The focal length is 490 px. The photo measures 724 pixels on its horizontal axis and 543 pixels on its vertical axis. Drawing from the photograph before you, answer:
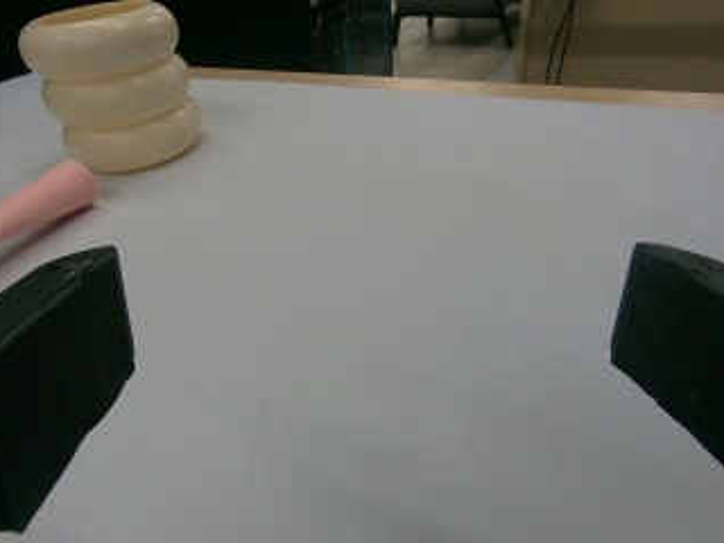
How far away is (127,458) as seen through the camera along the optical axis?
15.8 cm

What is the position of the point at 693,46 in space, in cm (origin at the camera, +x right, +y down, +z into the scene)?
(83.1, -56.6, 127.2)

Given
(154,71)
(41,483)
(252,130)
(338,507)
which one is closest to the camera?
(41,483)

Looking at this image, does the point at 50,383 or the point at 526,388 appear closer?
the point at 50,383

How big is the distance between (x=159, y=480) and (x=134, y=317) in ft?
0.289

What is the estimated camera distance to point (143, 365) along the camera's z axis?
192 millimetres

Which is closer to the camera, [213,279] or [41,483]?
[41,483]

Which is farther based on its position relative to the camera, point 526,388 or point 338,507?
point 526,388

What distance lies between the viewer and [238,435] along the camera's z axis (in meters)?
0.163

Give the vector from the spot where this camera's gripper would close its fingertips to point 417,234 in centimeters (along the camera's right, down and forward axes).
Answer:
(2.5, -2.5, 13.8)

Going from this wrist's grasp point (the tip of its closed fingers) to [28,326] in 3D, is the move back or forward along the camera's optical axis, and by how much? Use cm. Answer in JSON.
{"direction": "back", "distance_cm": 5.2}

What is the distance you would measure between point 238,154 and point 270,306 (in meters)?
0.179

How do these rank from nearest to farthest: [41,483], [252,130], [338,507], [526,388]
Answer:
[41,483] → [338,507] → [526,388] → [252,130]

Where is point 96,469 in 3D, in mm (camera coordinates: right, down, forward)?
(-87, 65, 156)

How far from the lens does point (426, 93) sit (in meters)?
0.427

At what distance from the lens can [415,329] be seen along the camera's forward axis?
0.196 metres

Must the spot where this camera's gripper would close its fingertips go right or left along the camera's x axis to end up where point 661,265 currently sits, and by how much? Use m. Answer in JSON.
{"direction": "right", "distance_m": 0.045}

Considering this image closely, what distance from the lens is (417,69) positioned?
294.3 cm

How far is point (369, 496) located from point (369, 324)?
73 mm

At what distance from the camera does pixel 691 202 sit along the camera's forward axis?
0.251 meters

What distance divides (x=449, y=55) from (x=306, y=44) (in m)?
1.843

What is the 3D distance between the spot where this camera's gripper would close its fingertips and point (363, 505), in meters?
0.067

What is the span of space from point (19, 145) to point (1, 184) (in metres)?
0.086

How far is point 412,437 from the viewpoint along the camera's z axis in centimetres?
15.7

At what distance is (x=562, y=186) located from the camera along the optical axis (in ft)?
0.904

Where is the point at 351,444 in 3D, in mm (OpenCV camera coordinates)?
(-3, 55, 157)

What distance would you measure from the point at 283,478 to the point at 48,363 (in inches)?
3.96
